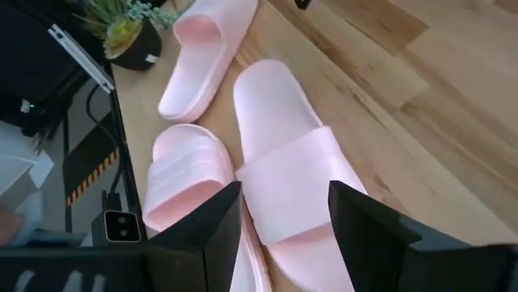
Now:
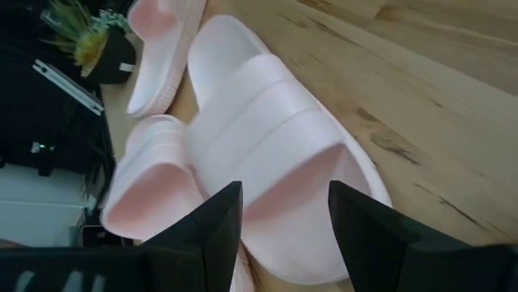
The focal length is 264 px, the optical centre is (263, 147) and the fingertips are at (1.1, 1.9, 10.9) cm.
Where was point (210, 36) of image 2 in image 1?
[261, 76]
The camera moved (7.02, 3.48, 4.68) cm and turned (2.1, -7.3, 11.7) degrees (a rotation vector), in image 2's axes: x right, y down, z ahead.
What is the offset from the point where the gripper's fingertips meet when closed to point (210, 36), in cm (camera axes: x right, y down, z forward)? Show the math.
In image 1: (261, 76)
Lens distortion: small
With the camera's turn undone = (261, 76) rotated by (-2.1, 7.3, -11.7) degrees = (281, 84)
Parallax in x = 281 − 210 = 71 px
Pixels from centre = 281 − 263 = 18 px
Depth = (focal length × move right − pixels from centre × move ahead) / parallax = (264 × 7.02 − 18 × 4.68) / 71 = (1853.28 − 84.24) / 71 = 1769.04 / 71 = 24.9 cm
Right of the camera = (x − centre x) × depth / focal length = (210 − 263) × 24.9 / 264 = -5.0 cm
Down from the camera = (y − centre y) × depth / focal length = (36 − 147) × 24.9 / 264 = -10.5 cm
Offset = (right, down, depth) − fingertips = (-5.0, -10.5, 24.9) − (1.1, 1.9, 10.9) = (-6.1, -12.4, 14.0) cm
Would closing now pinch that exact spot? no
